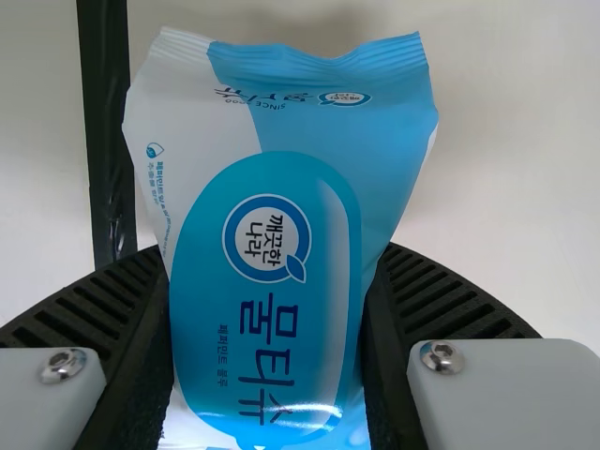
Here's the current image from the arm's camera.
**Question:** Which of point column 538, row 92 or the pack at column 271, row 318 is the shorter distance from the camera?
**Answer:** The pack at column 271, row 318

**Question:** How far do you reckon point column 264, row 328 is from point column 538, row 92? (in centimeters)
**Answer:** Approximately 15 cm

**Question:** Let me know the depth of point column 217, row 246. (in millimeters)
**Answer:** Approximately 84 mm

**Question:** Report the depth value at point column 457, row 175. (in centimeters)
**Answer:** Approximately 16 cm

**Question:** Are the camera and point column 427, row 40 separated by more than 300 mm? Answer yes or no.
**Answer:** No

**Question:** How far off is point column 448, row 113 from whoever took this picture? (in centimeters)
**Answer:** Approximately 15 cm

